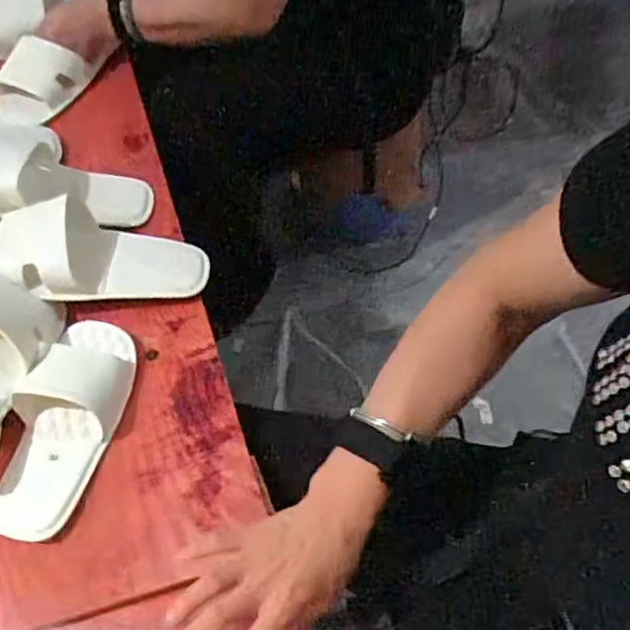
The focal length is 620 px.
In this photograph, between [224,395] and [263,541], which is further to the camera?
[224,395]

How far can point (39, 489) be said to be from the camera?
1.748 ft

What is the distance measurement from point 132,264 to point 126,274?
0.01m

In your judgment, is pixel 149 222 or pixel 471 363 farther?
pixel 149 222

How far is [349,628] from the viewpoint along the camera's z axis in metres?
0.47

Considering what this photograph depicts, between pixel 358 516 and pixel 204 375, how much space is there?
25.1 cm

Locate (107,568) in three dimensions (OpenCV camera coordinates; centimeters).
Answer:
(-17.7, 21.7, 50.2)

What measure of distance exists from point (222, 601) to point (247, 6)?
0.68 meters

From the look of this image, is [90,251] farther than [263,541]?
Yes

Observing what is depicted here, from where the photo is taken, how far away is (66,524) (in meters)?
0.52

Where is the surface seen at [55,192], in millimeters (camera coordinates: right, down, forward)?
(-283, -132, 670)

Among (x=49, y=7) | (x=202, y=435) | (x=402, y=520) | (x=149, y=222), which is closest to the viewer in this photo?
(x=402, y=520)

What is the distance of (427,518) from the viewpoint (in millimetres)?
492

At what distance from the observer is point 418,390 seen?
407mm

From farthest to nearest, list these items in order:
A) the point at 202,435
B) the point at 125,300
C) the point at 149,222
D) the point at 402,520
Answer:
the point at 149,222
the point at 125,300
the point at 202,435
the point at 402,520

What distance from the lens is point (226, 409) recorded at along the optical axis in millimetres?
589

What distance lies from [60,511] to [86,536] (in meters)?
0.03

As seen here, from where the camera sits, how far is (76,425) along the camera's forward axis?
564 millimetres

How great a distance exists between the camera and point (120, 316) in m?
0.64

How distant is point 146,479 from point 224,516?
0.08m

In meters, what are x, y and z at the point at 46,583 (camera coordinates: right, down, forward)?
(-0.227, 0.228, 0.494)

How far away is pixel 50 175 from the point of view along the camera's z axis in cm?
67.0

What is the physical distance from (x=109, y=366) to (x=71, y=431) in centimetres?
7.2
